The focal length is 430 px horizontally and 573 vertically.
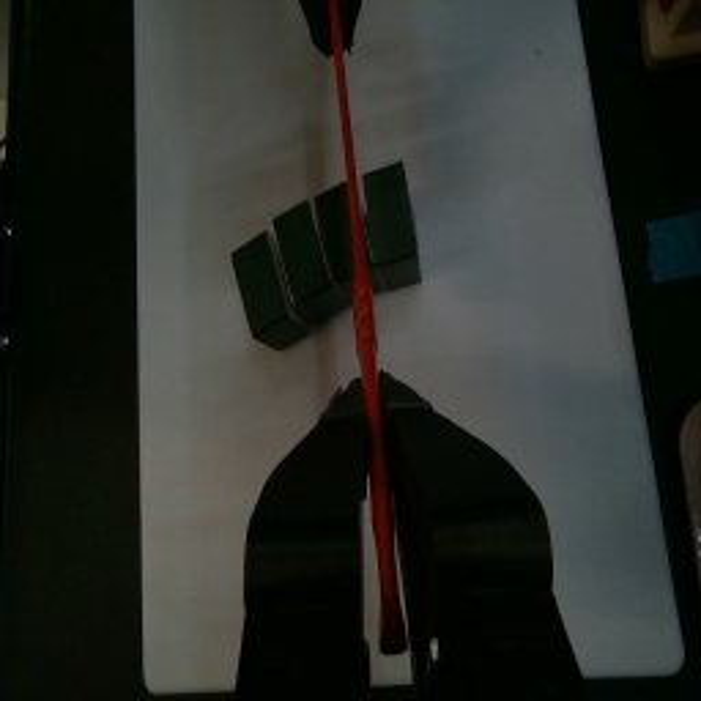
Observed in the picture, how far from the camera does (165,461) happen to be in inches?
10.19

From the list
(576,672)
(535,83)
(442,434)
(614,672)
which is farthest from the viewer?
(535,83)

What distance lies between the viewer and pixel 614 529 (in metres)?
0.20

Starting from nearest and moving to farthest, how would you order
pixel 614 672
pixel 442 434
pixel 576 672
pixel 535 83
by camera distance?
pixel 576 672 → pixel 442 434 → pixel 614 672 → pixel 535 83

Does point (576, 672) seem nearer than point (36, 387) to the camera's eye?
Yes

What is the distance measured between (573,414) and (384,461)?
5.90 inches

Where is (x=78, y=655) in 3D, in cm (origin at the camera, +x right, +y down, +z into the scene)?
(-16.5, 13.7, 25.4)

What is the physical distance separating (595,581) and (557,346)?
8.7 centimetres

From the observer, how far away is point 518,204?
0.765 feet

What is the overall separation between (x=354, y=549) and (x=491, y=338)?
0.18 m

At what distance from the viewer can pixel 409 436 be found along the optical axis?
97 mm

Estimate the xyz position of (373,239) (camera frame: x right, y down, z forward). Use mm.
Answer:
(10, -39, 201)

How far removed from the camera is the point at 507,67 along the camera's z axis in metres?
0.24

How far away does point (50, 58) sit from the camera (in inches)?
12.51

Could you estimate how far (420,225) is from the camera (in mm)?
243

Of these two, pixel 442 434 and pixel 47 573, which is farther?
pixel 47 573

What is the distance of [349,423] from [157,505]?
0.20 m

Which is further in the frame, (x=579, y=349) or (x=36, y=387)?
(x=36, y=387)

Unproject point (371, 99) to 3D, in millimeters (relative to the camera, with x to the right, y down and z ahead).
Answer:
(11, -114, 259)

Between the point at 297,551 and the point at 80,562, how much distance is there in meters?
0.26

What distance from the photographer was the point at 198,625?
240 mm

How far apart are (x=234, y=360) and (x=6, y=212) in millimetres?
205

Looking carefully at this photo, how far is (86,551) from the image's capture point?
262 mm
